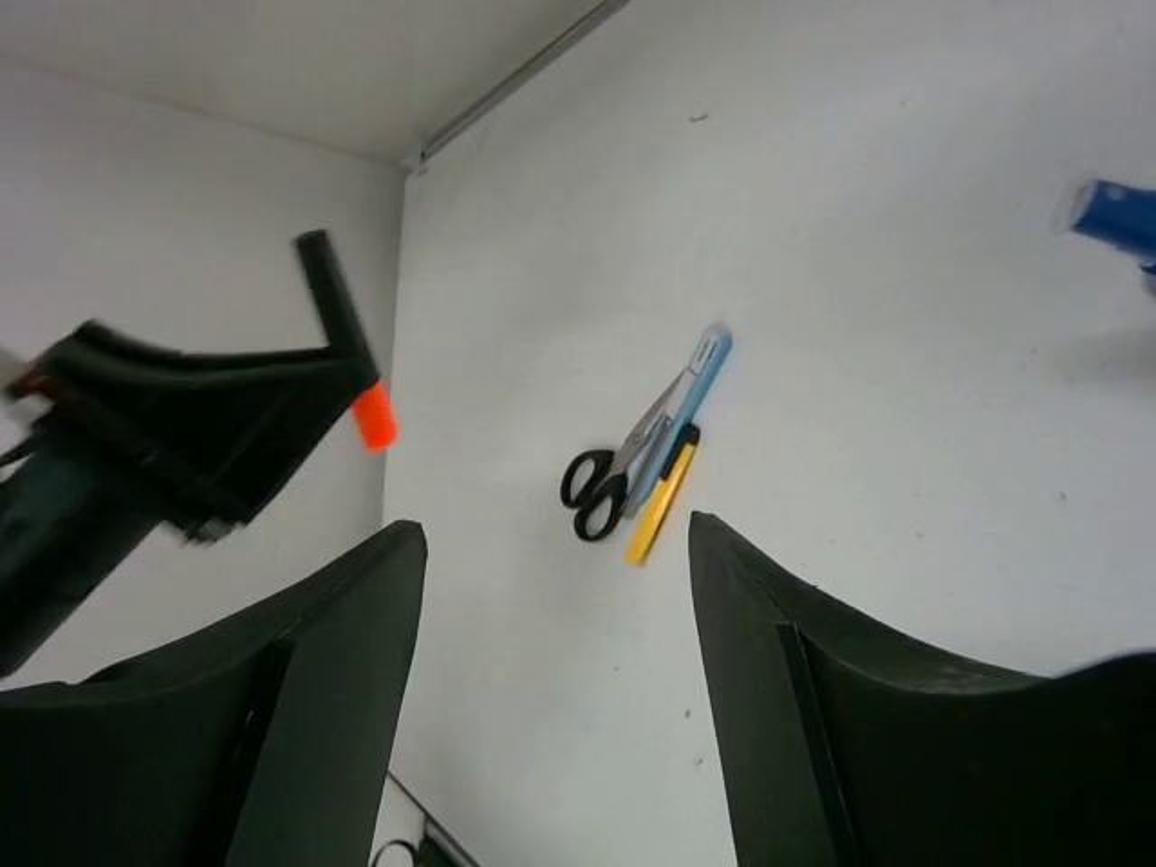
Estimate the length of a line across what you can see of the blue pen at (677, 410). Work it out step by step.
Actual size: about 13.9 cm
Opposite edges: (623, 508), (724, 326)
Size in the image = sqrt((724 - 623)^2 + (508 - 326)^2) = 208 px
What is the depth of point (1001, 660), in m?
0.286
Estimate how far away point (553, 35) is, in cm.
62.3
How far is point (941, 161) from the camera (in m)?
0.319
